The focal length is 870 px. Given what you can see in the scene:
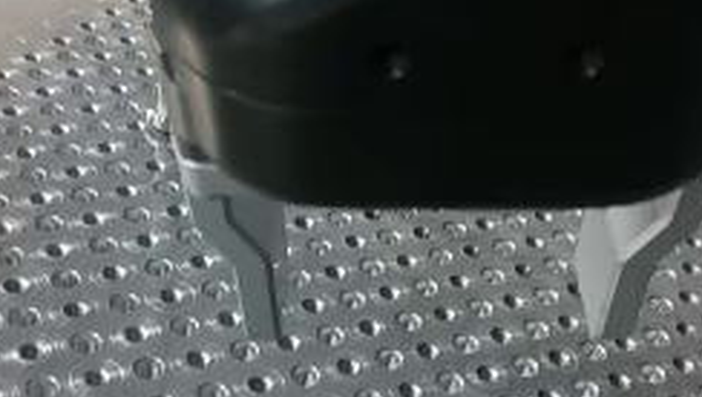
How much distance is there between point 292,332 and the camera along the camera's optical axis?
26.8 cm

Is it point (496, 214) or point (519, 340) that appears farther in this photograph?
point (496, 214)

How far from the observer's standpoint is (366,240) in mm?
314

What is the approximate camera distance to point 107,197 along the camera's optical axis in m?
0.308

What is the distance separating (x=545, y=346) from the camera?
0.932 feet

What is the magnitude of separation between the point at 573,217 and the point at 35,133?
210mm

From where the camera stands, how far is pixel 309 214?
31.9 cm

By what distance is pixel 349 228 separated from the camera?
318 millimetres

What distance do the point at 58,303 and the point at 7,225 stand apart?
4.2cm

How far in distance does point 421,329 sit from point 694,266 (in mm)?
128

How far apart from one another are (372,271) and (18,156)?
134 millimetres

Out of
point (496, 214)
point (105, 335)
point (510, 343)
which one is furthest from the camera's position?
point (496, 214)

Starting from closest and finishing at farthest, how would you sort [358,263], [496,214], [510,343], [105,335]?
[105,335]
[510,343]
[358,263]
[496,214]

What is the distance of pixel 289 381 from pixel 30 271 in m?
0.087

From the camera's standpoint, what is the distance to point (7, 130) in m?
0.329

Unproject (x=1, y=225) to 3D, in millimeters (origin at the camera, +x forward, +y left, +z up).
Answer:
(286, 113, -9)

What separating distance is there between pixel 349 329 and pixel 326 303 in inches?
0.51

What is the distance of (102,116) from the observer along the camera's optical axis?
1.143ft

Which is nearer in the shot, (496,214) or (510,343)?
(510,343)

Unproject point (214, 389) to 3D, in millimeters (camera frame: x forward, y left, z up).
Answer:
(245, 39, -54)

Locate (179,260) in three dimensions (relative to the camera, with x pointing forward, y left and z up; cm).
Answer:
(28.6, 5.6, -2.0)

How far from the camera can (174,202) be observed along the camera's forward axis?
31.1cm

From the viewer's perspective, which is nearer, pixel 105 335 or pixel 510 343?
pixel 105 335
